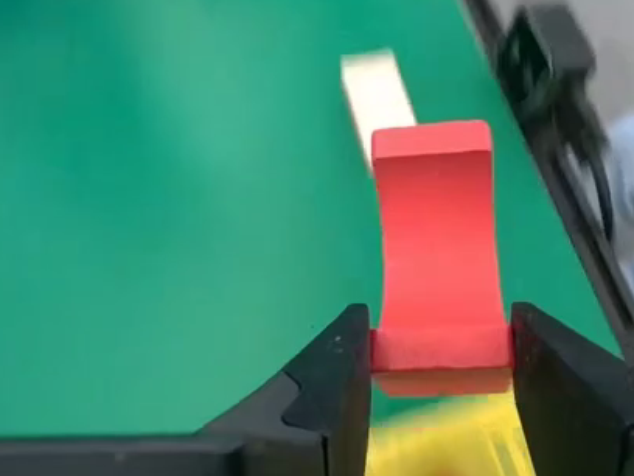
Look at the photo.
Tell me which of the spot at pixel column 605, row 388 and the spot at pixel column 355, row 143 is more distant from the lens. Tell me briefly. Looks like the spot at pixel column 355, row 143.
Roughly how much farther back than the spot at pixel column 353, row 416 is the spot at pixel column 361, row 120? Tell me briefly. Around 189 mm deeper.
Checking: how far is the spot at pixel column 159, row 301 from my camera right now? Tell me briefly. Its depth is about 253 mm.
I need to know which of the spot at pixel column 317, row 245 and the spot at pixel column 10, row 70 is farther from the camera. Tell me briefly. The spot at pixel column 10, row 70 is further away.
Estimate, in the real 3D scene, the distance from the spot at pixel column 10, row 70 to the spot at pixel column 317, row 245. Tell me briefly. approx 200 mm
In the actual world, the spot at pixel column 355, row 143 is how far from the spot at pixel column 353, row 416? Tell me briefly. That's roughly 219 mm.
